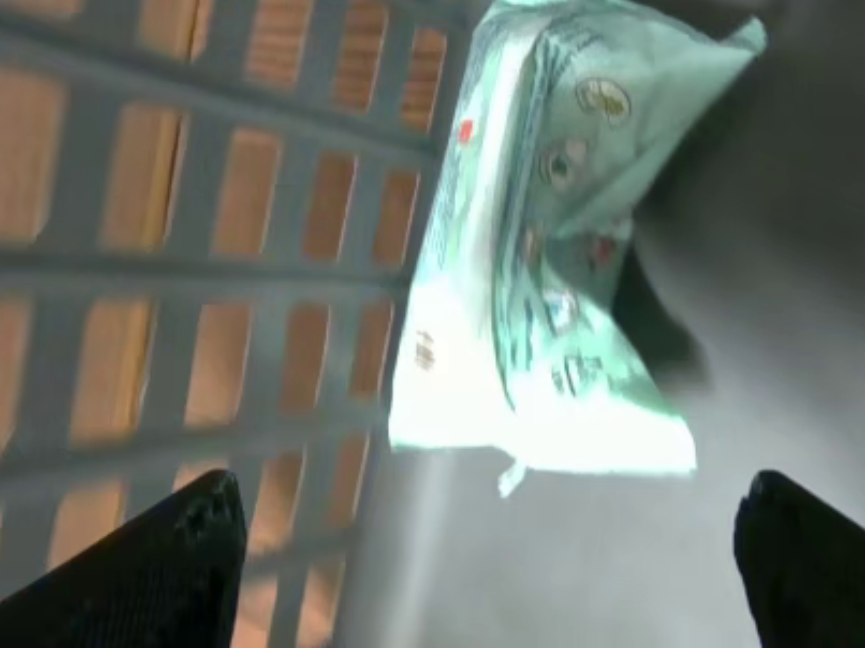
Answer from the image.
My fingers need to get to the pale green packet seen at (595, 78). Left or right, up or down, forward or back, by how much each?
=> To get to the pale green packet seen at (595, 78): 0.9 inches right, 1.7 inches up and 2.8 inches forward.
